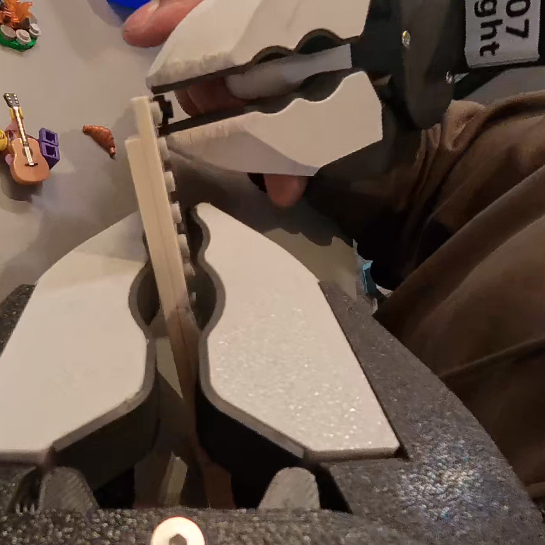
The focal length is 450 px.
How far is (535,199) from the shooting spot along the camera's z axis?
0.307 meters

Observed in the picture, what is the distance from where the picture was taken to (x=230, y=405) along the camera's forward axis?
7.1 centimetres

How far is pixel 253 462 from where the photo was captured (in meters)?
0.073

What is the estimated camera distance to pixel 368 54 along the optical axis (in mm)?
174

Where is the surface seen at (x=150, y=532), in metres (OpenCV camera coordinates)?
(-0.015, 0.030, 0.051)

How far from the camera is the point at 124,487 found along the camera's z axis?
0.157 metres

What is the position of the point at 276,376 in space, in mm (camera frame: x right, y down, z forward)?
(-1, 17, 78)

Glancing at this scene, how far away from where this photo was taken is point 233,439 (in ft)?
0.237

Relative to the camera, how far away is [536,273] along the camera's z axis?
0.904 feet

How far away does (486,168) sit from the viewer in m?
0.348

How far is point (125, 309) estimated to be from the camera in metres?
0.084
